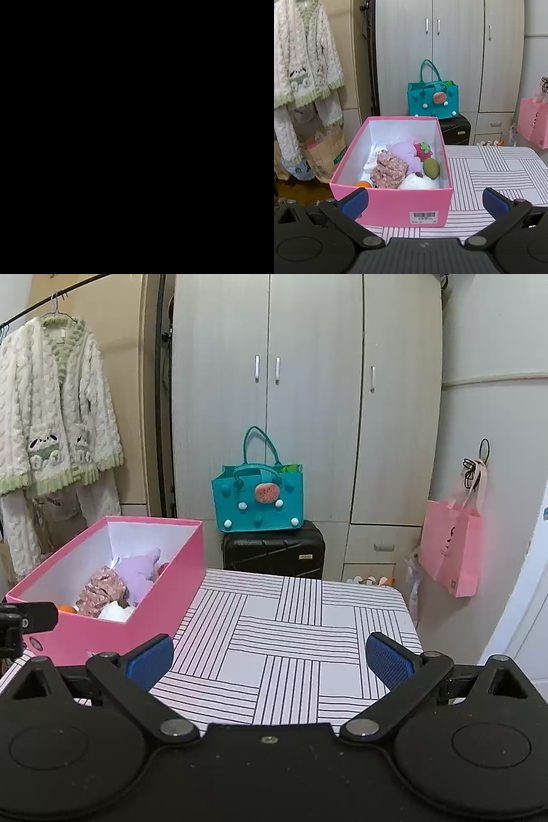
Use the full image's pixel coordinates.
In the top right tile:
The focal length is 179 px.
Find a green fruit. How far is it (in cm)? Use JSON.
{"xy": [431, 168], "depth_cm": 43.4}
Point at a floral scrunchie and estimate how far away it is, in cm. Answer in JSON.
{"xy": [390, 169], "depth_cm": 35.8}
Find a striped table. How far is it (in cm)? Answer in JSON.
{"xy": [501, 172], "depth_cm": 46.8}
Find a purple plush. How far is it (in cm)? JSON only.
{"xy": [401, 150], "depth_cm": 43.4}
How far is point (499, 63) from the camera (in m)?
1.080
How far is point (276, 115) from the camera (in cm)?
63.0
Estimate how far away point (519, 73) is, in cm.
112.9
